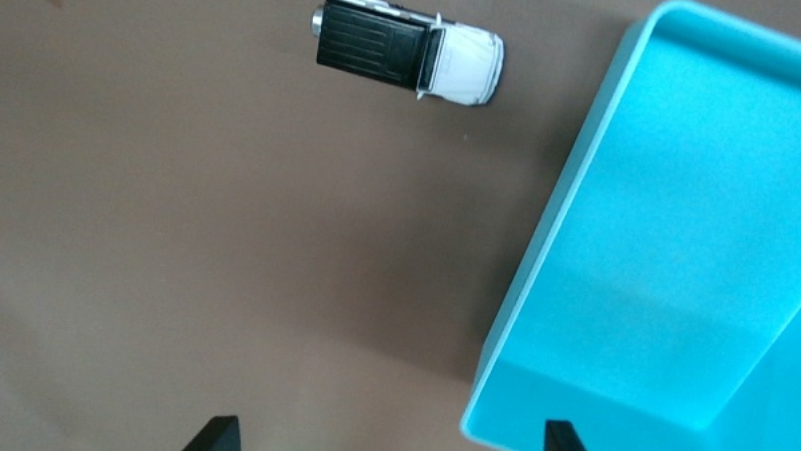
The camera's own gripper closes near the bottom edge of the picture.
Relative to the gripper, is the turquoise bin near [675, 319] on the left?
No

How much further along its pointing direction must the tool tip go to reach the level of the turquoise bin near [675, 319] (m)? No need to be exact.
That'd be 0.27 m.

